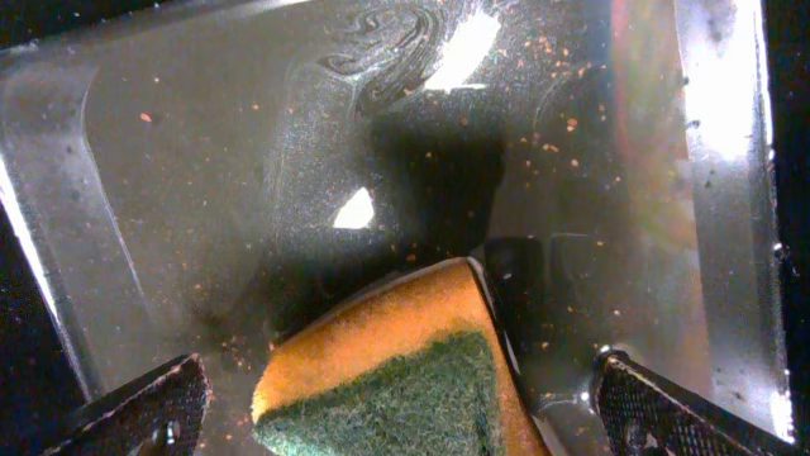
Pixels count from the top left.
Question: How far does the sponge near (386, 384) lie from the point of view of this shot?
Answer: 79 millimetres

